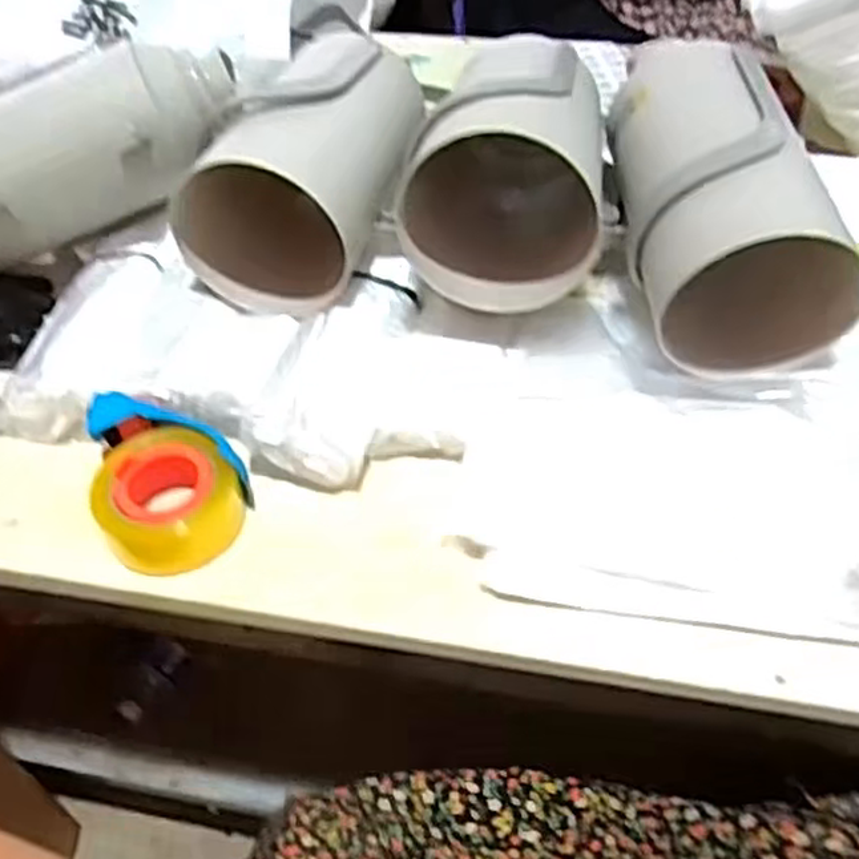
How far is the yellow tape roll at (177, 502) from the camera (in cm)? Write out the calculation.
Edge pixels: (89, 502), (246, 502)
True size ~ 12.2 cm
Size in pixels = 246 - 89 = 157 px
Focal length ~ 880 px
Distance from the camera = focal length * true size / size in pixels = 880 * 12.2 / 157 = 68.4 cm
